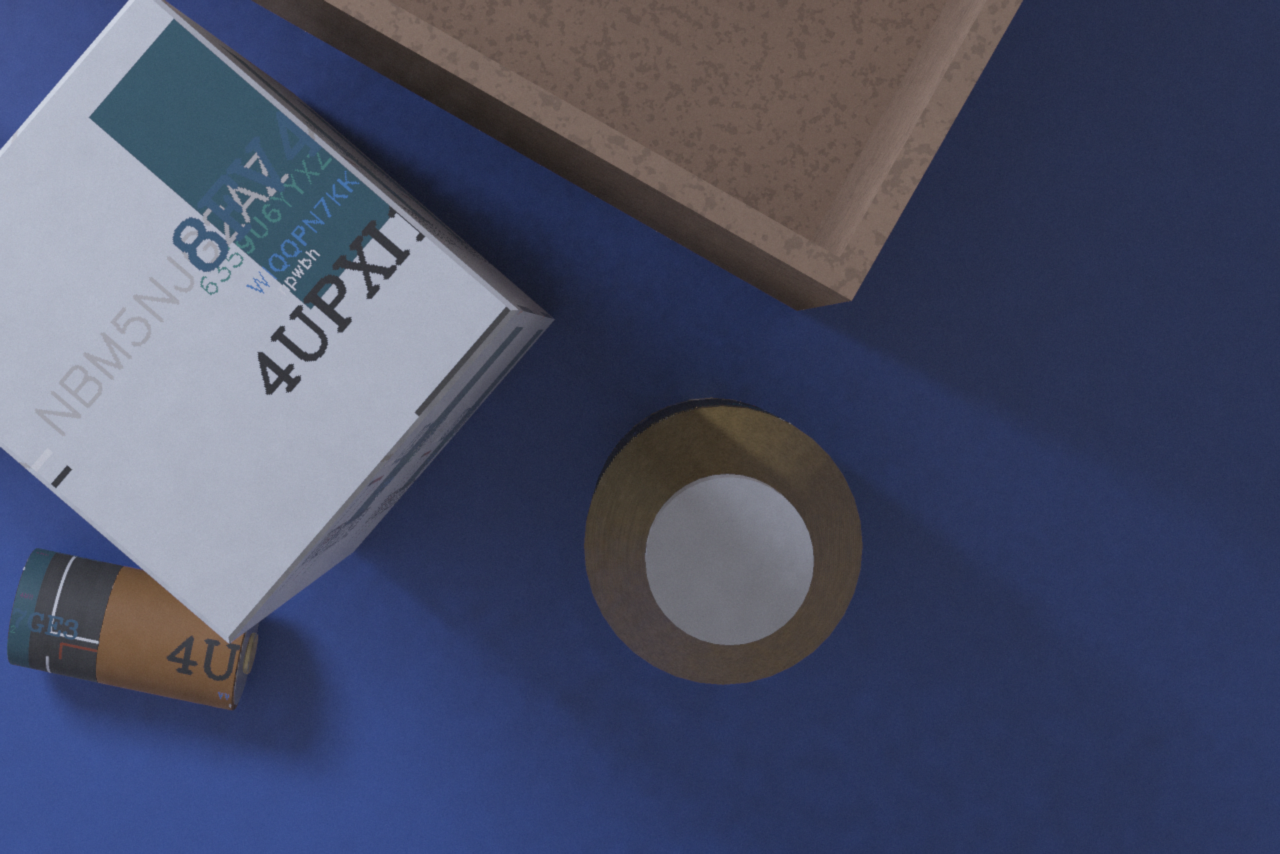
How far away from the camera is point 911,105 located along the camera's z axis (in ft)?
1.793

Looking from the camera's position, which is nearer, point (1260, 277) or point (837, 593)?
point (837, 593)

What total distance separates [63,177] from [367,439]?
6.2 centimetres

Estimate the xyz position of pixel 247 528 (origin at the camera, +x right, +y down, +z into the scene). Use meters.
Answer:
(-0.061, 0.016, 0.461)

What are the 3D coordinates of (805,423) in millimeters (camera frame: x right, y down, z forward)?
(37, -1, 664)

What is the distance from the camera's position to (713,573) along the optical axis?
21.01 inches

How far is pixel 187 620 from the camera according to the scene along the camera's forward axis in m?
0.641

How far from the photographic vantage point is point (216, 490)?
0.461 metres

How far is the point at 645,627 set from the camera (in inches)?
22.17

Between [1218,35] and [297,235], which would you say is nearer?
[297,235]

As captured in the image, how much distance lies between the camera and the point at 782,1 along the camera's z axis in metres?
0.659

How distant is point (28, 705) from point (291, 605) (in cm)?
6.3

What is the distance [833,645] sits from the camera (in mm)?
666

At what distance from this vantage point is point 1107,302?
2.177 feet

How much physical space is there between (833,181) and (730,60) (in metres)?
0.035

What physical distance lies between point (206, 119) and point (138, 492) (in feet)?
0.191

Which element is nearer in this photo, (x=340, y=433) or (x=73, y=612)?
(x=340, y=433)
